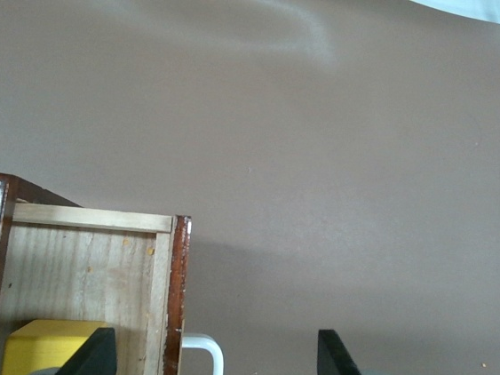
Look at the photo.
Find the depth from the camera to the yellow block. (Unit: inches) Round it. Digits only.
8
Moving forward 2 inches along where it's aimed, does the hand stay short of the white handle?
yes
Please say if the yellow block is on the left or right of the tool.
left
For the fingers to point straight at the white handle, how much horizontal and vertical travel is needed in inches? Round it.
left: 0, down: 2
